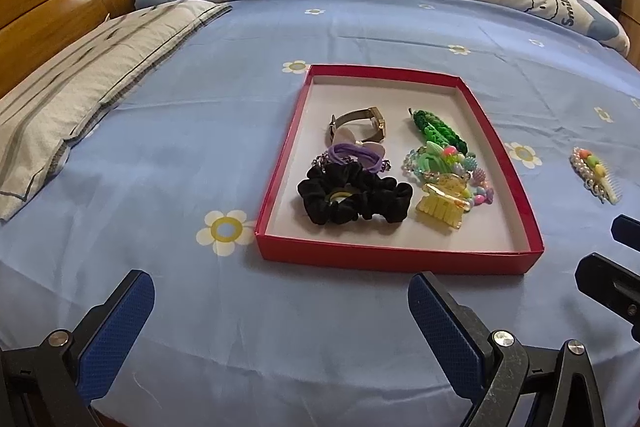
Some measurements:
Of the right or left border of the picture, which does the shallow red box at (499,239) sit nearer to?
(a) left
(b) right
b
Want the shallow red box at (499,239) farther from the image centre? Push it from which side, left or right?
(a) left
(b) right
a
